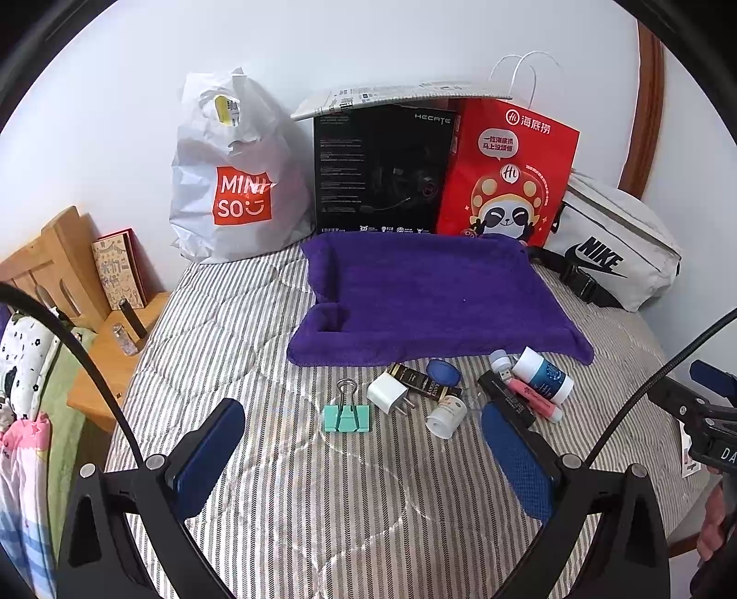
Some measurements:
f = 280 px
Seen from the camera, the surface at (379, 298) lies at a depth of 36.8 cm.
Seen from the camera, the black box at (382, 171) lies at a depth of 39.1 cm.
Seen from the camera, the black-gold tube at (421, 379) lies at a depth of 28.0 cm.
Seen from the camera, the white-blue bottle at (543, 372) lies at a depth of 26.1 cm.
Seen from the camera, the small white jar at (445, 417) lies at a depth of 23.2 cm.
Seen from the camera, the surface at (365, 142) lies at a depth of 35.7 cm.
In this photo, of the white plug at (388, 398) and the purple towel at (428, 294), the one closer to the camera is the white plug.
